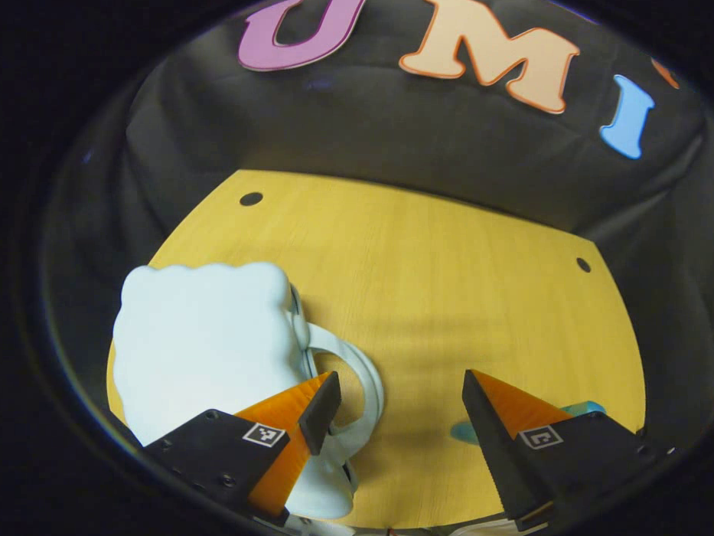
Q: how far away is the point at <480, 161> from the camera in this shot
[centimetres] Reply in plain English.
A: It's roughly 42.4cm from the lens.
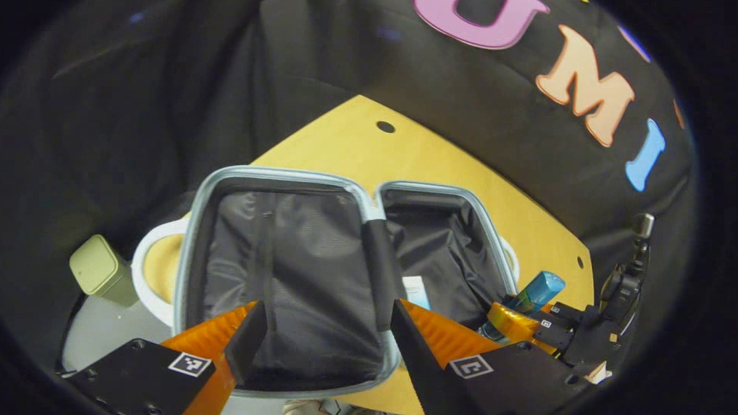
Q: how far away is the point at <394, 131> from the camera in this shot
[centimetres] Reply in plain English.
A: It's roughly 62.9cm from the lens.
